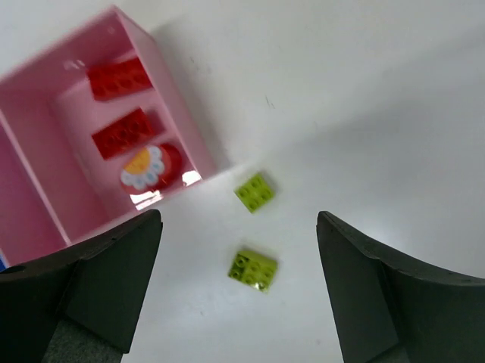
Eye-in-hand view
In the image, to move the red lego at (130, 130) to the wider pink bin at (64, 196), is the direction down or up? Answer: down
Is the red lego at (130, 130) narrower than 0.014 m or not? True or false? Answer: false
